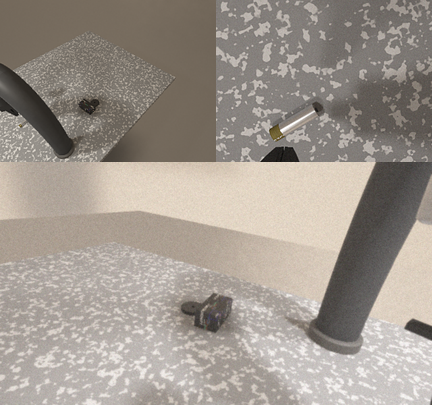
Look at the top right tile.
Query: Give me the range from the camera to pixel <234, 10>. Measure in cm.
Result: 22.5
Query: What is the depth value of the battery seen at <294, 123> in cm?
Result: 23.1
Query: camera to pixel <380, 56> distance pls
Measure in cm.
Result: 23.7
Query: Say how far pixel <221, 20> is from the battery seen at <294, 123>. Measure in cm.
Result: 11.8
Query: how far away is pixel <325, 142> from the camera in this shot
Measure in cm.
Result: 25.1
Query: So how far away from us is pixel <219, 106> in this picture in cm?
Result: 24.0
